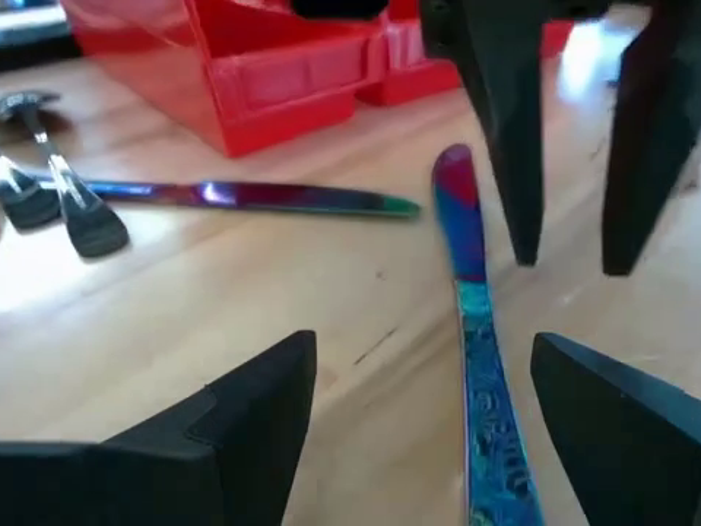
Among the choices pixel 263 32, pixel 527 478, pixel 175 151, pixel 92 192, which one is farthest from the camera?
pixel 263 32

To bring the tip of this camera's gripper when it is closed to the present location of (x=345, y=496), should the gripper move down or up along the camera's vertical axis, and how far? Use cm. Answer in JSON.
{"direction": "down", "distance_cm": 3.4}

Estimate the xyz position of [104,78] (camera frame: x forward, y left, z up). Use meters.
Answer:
(0.347, 0.178, 0.134)

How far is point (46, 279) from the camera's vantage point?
172mm

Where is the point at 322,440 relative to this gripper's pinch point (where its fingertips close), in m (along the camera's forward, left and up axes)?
(0.011, 0.021, -0.025)

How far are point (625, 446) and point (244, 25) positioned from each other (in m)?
0.374

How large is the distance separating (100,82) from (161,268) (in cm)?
23.4

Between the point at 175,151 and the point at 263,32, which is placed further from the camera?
the point at 263,32

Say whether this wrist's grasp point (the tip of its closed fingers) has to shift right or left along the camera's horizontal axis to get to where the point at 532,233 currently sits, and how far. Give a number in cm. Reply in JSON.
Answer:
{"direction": "right", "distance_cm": 3.4}

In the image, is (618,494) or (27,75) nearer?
(618,494)

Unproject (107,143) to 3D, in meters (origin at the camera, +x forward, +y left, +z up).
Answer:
(0.259, 0.131, 0.064)

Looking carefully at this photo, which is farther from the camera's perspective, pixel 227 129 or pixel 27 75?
pixel 27 75

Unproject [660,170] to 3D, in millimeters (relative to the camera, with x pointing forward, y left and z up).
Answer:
(109, -74, 22)

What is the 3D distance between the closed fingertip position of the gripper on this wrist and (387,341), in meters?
0.036

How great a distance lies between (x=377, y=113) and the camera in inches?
11.08

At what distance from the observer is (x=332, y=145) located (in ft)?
0.820

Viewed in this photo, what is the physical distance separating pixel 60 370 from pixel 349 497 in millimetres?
93

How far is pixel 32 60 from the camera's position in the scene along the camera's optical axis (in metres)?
0.395

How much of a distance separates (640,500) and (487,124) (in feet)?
0.300

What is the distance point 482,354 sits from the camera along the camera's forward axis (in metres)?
0.137

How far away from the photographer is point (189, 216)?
201 millimetres

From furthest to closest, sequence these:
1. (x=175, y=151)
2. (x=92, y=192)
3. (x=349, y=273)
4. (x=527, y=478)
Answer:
(x=175, y=151), (x=92, y=192), (x=349, y=273), (x=527, y=478)

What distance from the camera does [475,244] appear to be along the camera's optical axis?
0.175m

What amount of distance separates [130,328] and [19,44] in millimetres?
364

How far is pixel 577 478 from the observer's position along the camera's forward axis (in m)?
0.076

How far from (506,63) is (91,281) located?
15.2 cm

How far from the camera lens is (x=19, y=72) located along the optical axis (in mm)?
370
